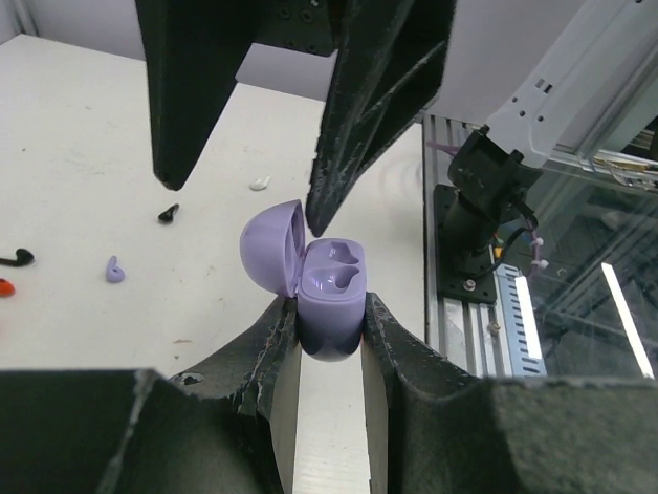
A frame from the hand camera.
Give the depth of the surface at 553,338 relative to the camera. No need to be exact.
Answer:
About 46 cm.
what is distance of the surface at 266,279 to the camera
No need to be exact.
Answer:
About 12 cm.
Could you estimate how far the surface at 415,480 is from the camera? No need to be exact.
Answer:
About 6 cm.
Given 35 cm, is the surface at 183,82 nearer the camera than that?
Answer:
Yes.
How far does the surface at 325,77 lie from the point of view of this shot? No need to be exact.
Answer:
About 72 cm.
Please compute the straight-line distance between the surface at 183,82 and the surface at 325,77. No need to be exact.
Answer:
About 62 cm.
